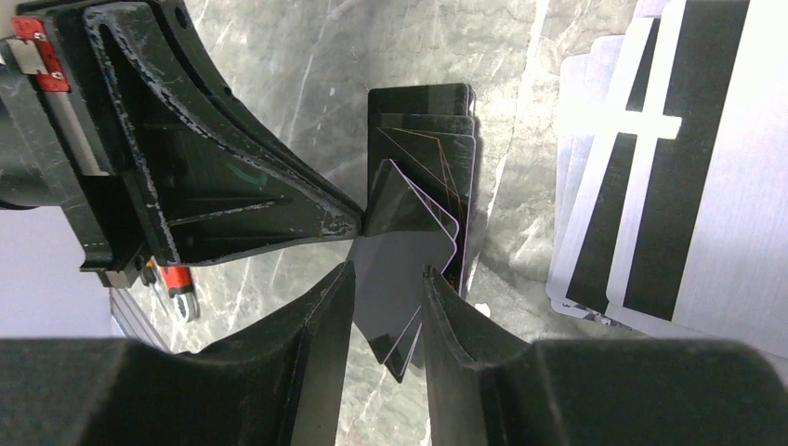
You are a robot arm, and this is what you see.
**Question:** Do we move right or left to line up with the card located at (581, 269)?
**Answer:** right

